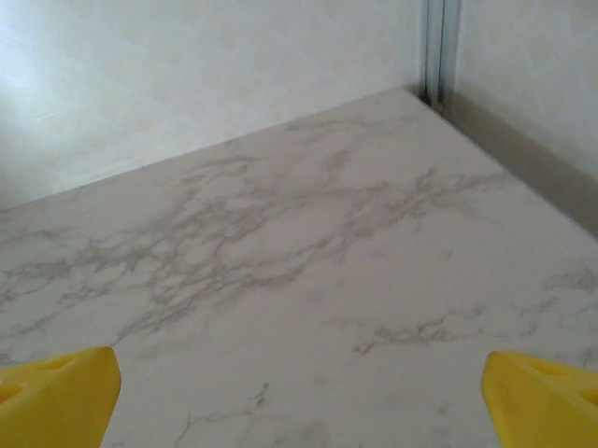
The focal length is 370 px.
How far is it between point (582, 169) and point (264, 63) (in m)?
0.353

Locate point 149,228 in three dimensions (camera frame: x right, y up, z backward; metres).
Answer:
(-0.160, -0.001, -0.391)

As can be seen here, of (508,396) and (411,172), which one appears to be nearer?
(508,396)

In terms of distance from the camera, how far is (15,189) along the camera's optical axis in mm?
466

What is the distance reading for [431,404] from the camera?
0.715ft

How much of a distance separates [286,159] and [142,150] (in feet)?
0.632

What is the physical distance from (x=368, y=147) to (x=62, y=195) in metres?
0.396

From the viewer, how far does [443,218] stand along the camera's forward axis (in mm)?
322

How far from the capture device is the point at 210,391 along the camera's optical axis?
0.820 feet

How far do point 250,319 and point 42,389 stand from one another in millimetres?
220

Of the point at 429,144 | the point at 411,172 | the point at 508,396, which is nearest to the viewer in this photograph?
the point at 508,396

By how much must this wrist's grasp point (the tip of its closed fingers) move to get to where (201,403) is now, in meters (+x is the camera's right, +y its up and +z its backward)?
(-0.066, -0.082, -0.152)

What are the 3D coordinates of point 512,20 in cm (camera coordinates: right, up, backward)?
(21.1, 20.4, -35.9)

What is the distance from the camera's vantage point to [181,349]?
277 millimetres

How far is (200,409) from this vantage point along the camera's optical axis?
0.795ft

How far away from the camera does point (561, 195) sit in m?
0.371

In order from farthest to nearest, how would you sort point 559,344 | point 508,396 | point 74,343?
point 74,343 → point 559,344 → point 508,396

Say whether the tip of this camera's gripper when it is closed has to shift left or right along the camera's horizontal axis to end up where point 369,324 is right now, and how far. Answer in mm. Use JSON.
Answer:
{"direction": "right", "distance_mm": 50}

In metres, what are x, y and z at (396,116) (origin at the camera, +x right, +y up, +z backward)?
(0.122, 0.139, -0.459)

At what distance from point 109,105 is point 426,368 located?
430 millimetres

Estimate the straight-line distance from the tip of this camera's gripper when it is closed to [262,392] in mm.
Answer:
168

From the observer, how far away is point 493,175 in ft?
1.145

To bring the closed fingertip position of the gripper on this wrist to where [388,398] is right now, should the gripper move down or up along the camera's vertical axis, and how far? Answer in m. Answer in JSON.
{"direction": "down", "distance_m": 0.069}

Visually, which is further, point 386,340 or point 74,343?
point 74,343

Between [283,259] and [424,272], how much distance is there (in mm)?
118

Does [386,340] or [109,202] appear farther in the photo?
[109,202]

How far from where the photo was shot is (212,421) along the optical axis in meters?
0.235
